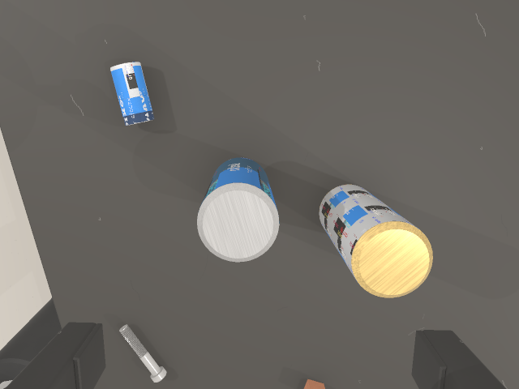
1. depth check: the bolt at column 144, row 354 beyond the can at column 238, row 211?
yes
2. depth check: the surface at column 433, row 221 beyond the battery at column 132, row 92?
yes
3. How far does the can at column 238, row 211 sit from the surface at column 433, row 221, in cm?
23.1 cm
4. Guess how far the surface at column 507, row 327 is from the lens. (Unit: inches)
17.5 in
